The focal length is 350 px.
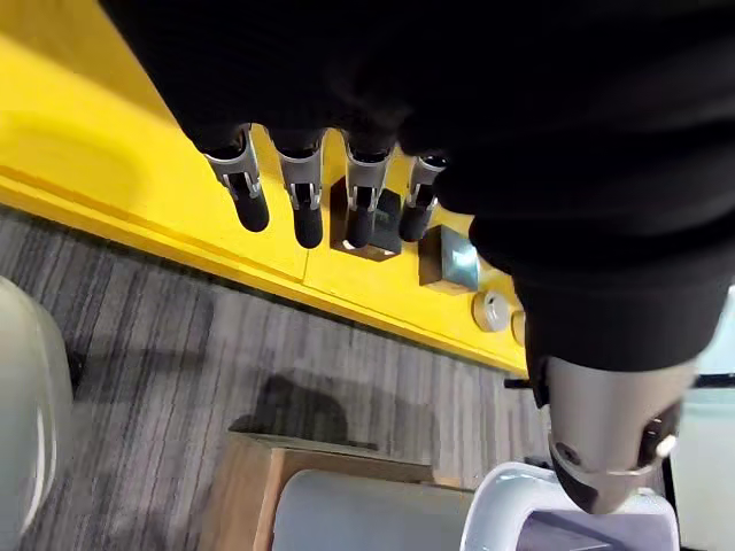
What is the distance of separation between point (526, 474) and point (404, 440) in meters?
0.656

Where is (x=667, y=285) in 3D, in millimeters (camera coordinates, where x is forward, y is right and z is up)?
(56, 47, 0)

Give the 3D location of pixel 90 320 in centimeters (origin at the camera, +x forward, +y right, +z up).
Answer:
(49.2, -40.1, -4.8)

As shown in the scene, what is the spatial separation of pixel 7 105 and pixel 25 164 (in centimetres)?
5.5

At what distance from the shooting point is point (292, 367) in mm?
676

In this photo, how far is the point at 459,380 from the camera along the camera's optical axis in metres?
0.986

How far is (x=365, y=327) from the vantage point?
31.78 inches

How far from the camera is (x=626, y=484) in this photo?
0.129 m

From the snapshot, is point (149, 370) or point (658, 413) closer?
point (658, 413)

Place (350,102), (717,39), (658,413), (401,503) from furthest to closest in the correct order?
(401,503)
(658,413)
(350,102)
(717,39)

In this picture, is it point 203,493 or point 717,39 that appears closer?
point 717,39

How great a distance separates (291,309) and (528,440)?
94.1 cm

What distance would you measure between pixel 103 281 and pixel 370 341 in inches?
19.94

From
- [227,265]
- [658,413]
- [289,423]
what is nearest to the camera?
[658,413]

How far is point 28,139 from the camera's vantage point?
0.321m

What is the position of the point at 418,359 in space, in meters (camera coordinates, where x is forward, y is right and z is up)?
(0.897, 0.112, -0.189)

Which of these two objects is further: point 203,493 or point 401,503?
point 203,493

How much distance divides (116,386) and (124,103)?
375 millimetres

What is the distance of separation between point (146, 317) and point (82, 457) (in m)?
0.199

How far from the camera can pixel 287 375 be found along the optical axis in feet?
2.189

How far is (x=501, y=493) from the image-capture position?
8.21 inches

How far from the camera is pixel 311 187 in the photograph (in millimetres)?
156

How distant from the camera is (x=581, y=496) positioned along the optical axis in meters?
0.145
